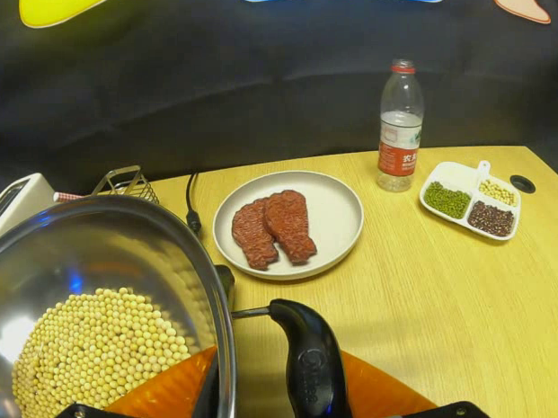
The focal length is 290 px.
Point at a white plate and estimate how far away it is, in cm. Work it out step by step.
Position in the image: (332, 200)
Opposite edges: (213, 225), (362, 225)
Span in the image = 362 − 213 = 149 px
Physical span ≈ 20.9 cm
Depth = focal length × physical span ÷ span in the image = 290 × 20.9 ÷ 149 = 40.7 cm
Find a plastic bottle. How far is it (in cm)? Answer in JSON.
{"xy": [401, 105], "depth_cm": 32.3}
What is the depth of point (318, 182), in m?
0.45
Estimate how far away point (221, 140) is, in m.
0.52
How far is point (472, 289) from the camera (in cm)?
27.5
